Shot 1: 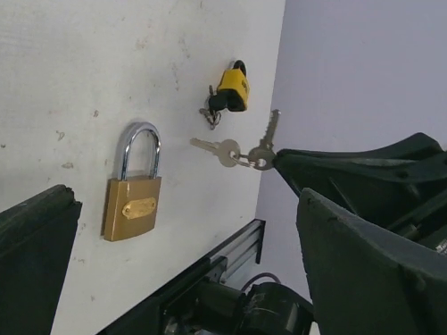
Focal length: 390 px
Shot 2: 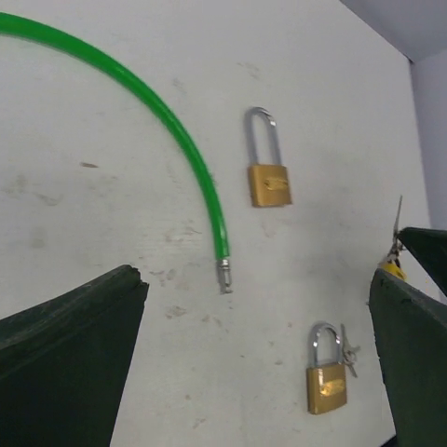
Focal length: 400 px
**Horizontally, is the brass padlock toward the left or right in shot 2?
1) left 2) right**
2) right

